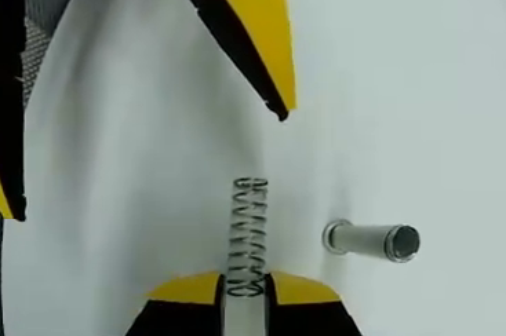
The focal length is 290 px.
the spring at pixel column 250, row 222 - width: 15 millimetres
closer to viewer the spring at pixel column 250, row 222 vs the pin at pixel column 374, row 240: The pin
